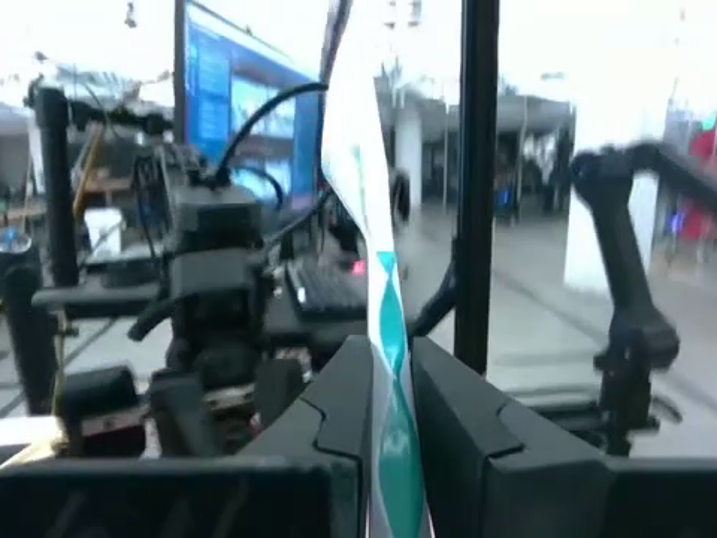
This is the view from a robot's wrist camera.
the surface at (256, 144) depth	1.08 meters
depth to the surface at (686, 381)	2.83 meters
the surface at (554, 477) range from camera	0.05 meters
